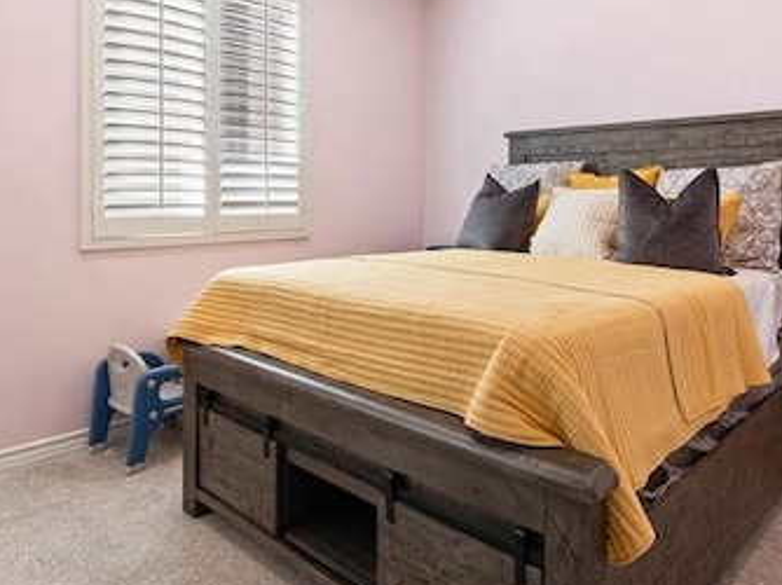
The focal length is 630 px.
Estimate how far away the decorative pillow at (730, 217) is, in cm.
267.6
